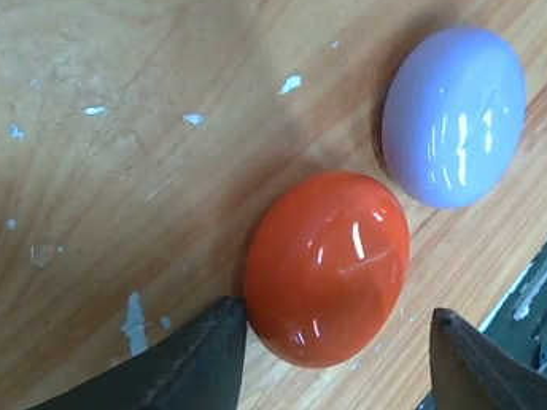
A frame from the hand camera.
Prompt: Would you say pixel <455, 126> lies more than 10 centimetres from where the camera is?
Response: yep

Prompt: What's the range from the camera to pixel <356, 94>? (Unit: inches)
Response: approximately 6.2 inches

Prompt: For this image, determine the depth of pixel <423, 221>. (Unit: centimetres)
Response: approximately 19.2 centimetres

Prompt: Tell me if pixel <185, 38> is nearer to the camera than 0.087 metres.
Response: nope

